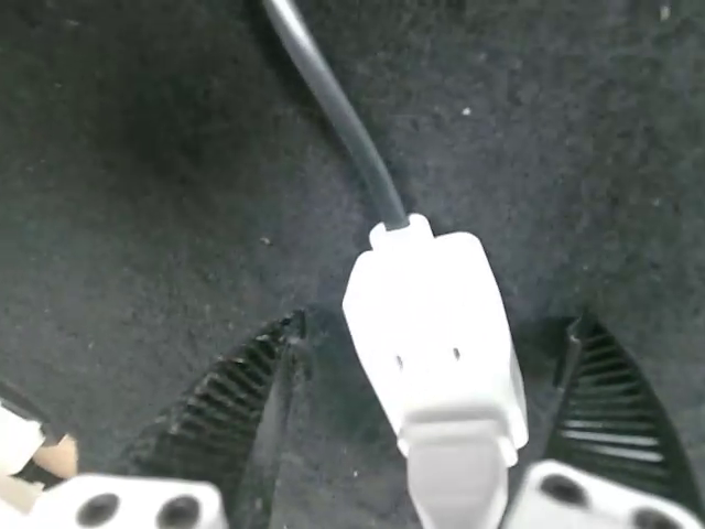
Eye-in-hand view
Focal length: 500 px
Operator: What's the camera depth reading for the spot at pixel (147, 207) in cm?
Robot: 11.3 cm.
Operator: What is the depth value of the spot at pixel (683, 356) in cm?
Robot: 11.2 cm.
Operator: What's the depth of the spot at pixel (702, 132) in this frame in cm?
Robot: 8.6 cm.
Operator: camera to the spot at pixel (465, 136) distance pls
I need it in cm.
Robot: 9.4 cm.
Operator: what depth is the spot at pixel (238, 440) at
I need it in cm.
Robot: 8.7 cm.
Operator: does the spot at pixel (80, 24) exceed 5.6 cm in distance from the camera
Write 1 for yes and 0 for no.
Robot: 1
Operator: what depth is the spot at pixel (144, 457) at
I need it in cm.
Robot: 8.1 cm.
